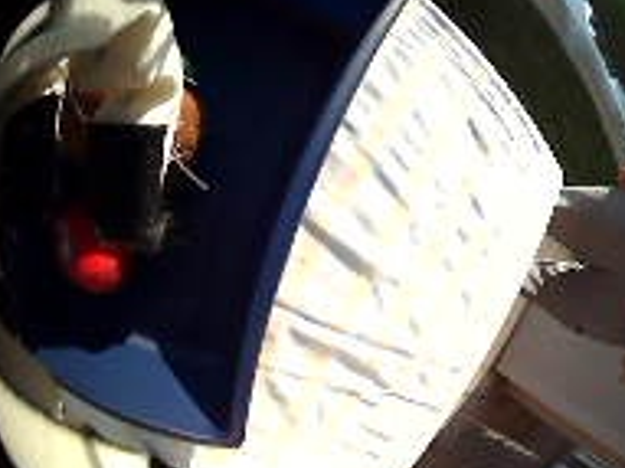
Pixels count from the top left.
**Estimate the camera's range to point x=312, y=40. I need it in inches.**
8.3 inches

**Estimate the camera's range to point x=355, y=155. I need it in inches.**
9.5 inches

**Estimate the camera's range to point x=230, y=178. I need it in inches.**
8.8 inches

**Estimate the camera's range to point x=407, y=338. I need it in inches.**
11.0 inches

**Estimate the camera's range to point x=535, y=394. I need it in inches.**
36.3 inches

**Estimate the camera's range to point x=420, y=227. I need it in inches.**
10.3 inches

